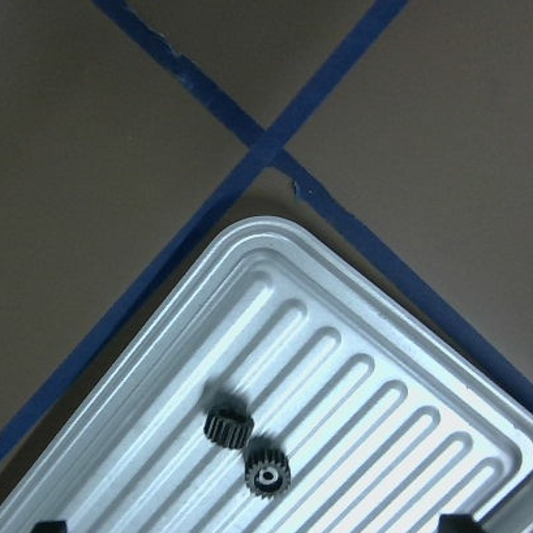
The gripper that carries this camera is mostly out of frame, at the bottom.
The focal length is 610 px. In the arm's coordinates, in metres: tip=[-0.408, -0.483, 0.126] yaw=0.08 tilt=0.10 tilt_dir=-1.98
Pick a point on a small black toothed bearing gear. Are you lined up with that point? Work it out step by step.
Small black toothed bearing gear: at (267, 465)
Where the gripper would land: (243, 383)
Gap right in the picture ≈ 0.010 m
Gap up in the picture ≈ -0.036 m
Picture right, in the arm's axes = (cos(yaw), sin(yaw)) = (cos(0.08), sin(0.08)) = (0.997, 0.080)
Picture up, in the arm's axes = (-sin(yaw), cos(yaw)) = (-0.080, 0.997)
Move = gap right × picture right + gap up × picture up = 0.010 × (0.997, 0.080) + (-0.036) × (-0.080, 0.997) = (0.013, -0.035) m
Goal = tip + move = (-0.408, -0.483) + (0.013, -0.035) = (-0.395, -0.518) m
Distance to move = √(0.013² + (-0.035)²) = 0.037 m
Lined up (within 0.02 m)? 0.037 ≥ 0.02, so no
